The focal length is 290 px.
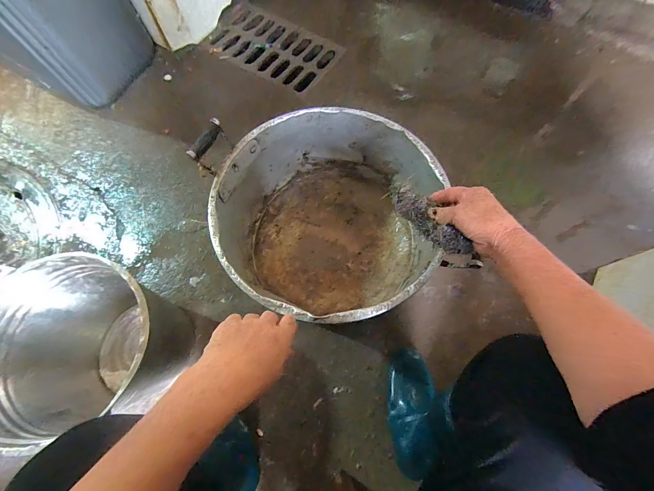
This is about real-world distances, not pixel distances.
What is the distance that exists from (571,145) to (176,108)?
130.9cm

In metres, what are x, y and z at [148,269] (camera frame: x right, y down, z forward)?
(-0.480, 0.063, 0.787)

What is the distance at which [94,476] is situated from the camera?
0.222 meters

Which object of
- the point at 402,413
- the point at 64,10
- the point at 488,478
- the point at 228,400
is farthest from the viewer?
the point at 64,10

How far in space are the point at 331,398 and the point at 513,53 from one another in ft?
4.253

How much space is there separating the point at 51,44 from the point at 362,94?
873 millimetres

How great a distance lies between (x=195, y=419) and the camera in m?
0.235

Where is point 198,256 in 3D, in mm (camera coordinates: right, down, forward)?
(-350, 29, 793)

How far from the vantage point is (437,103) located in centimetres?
98.9

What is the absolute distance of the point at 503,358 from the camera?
338 millimetres

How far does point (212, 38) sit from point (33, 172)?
75.5cm

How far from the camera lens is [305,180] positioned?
829 millimetres

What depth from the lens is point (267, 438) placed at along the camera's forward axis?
0.654m

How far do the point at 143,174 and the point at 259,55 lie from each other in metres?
0.598

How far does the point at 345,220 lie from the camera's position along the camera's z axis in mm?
831

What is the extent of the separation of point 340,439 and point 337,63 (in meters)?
1.150

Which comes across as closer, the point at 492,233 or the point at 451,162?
the point at 492,233

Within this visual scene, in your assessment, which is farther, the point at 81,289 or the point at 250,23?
the point at 250,23

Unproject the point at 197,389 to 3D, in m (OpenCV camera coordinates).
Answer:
(-0.107, 0.119, 0.243)

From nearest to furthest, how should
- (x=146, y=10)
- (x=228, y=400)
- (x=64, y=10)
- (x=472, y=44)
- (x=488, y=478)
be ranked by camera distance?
(x=228, y=400) < (x=488, y=478) < (x=64, y=10) < (x=146, y=10) < (x=472, y=44)

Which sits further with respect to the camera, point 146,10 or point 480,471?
point 146,10

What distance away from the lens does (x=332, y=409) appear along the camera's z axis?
2.181 ft

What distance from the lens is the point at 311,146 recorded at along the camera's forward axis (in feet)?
2.391
